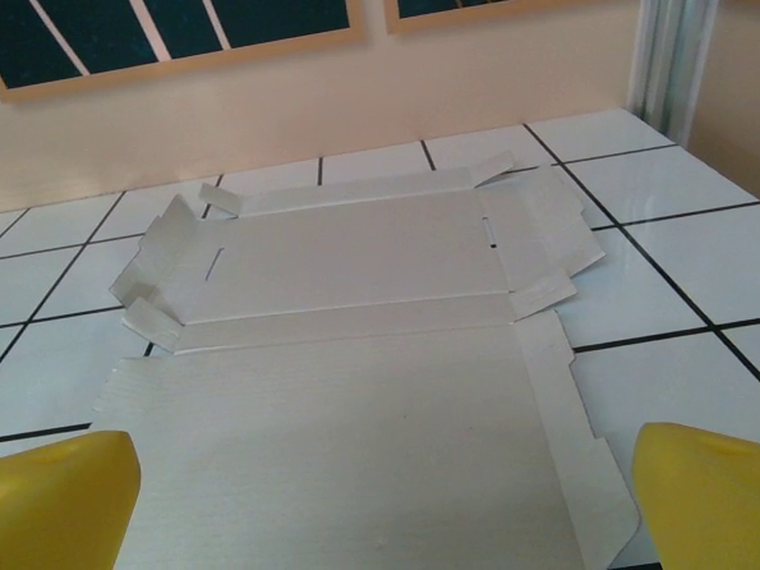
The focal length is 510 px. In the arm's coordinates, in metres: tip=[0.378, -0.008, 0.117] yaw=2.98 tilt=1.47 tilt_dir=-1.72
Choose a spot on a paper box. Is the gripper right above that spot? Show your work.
Paper box: at (359, 380)
Going straight down, the gripper lands: below the picture
Offset right in the picture ≈ -0.024 m
Offset up in the picture ≈ 0.124 m
Picture right, in the arm's axes = (cos(yaw), sin(yaw)) = (cos(2.98), sin(2.98)) = (-0.987, 0.161)
Picture up, in the arm's axes = (-sin(yaw), cos(yaw)) = (-0.161, -0.987)
Move = offset right · picture right + offset up · picture up = -0.024 · (-0.987, 0.161) + 0.124 · (-0.161, -0.987) = (0.004, -0.126) m
Goal = tip + move = (0.378, -0.008) + (0.004, -0.126) = (0.382, -0.134) m
Length of the move = √(0.004² + (-0.126)²) = 0.126 m
Lined up (within 0.02 m)? 0.126 ≥ 0.02, so no
